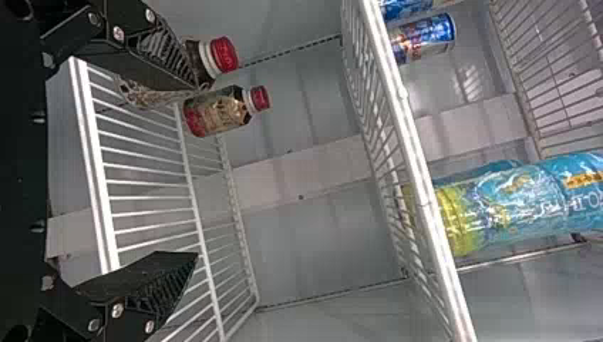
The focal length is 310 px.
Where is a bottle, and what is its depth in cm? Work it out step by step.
Location: (221, 110)
Edges: (186, 121), (268, 96)
Apparent span = √((268 - 186)² + (121 - 96)²) = 86 px
Actual span ≈ 13.1 cm
Distance from the camera = focal length · actual span / apparent span = 310 · 13.1 / 86 = 47.2 cm
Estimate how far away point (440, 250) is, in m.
0.23
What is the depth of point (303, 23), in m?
0.54
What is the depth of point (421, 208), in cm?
23.8
